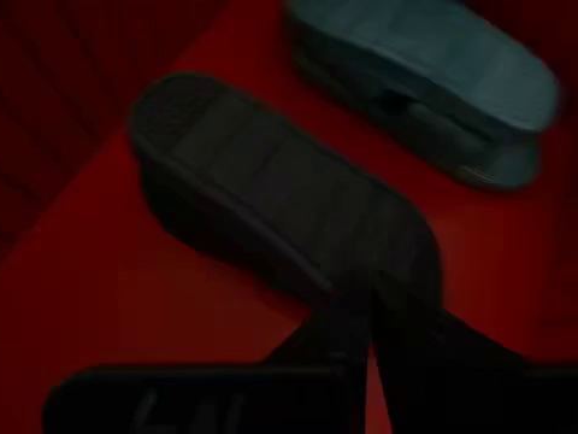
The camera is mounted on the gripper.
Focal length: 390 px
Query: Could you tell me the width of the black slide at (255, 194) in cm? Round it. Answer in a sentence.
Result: A grasp on the black slide at (255, 194) requires a jaw opening of about 9 cm.
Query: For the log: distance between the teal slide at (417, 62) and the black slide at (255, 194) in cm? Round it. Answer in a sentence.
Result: Measured point to point, the teal slide at (417, 62) and the black slide at (255, 194) are 16 cm apart.
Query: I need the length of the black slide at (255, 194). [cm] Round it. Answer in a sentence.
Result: The maximum extent of the black slide at (255, 194) is roughly 22 cm.
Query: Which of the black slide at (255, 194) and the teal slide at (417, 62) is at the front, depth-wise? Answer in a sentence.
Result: Looking at the black slide at (255, 194) and the teal slide at (417, 62), what sits nearer the lens is the black slide.
